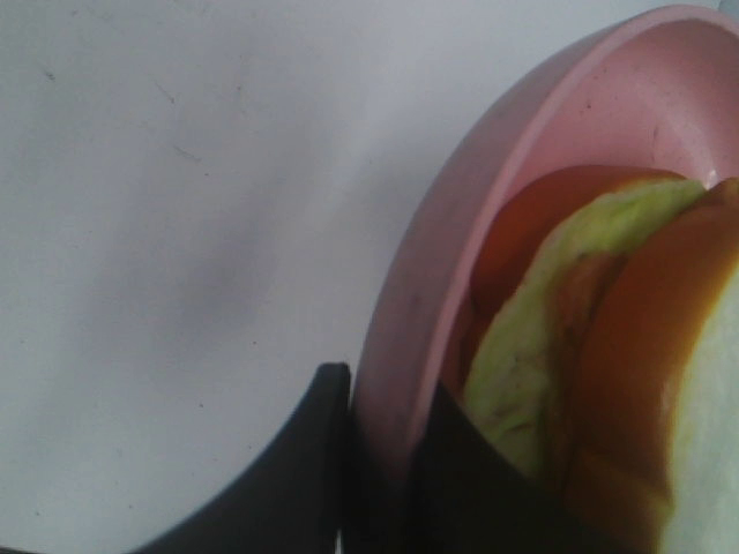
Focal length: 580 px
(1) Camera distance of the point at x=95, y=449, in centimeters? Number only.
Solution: 23.7
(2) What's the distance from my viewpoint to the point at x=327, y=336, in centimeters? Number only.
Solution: 29.4
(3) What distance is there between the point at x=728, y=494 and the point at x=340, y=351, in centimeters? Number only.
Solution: 19.6
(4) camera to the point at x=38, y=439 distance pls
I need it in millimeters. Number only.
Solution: 226
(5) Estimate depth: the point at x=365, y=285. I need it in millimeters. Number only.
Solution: 305
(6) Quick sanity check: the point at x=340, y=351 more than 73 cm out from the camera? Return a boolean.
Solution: False
